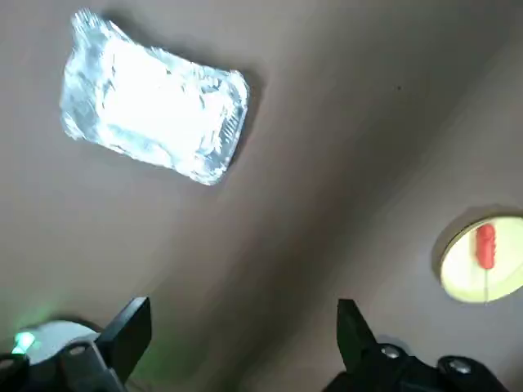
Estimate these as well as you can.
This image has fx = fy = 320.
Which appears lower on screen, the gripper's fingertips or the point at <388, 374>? the point at <388, 374>
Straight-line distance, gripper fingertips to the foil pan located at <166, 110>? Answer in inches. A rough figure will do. 14
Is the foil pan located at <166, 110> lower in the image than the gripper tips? no
